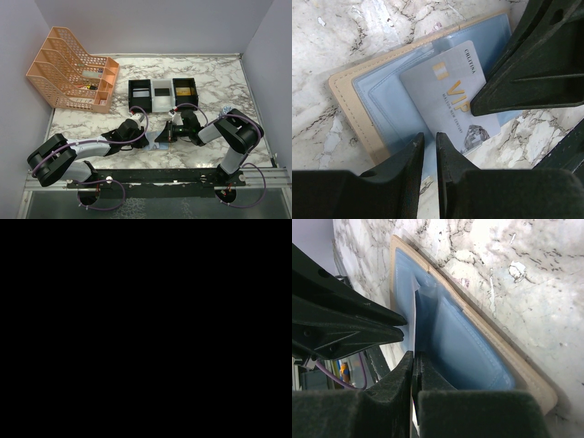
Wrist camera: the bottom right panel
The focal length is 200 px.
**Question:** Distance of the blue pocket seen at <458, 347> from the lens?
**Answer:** 120 mm

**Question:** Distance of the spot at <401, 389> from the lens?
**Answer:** 77 mm

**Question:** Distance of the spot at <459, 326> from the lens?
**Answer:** 117 mm

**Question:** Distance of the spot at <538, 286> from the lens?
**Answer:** 78 mm

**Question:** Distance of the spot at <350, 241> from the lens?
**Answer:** 364 mm

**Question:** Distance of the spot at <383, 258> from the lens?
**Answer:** 222 mm

